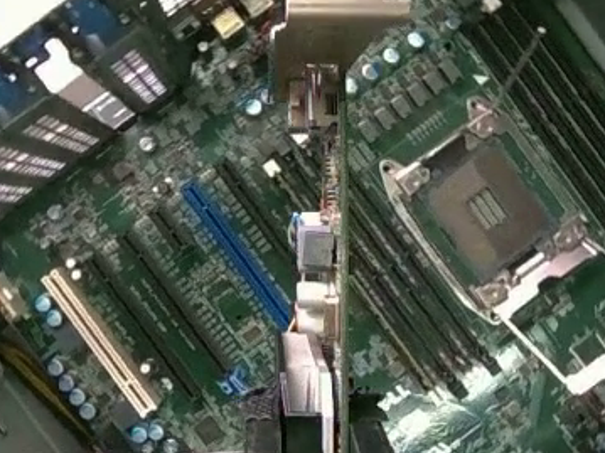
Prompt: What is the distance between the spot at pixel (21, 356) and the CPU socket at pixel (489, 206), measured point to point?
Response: 247 millimeters

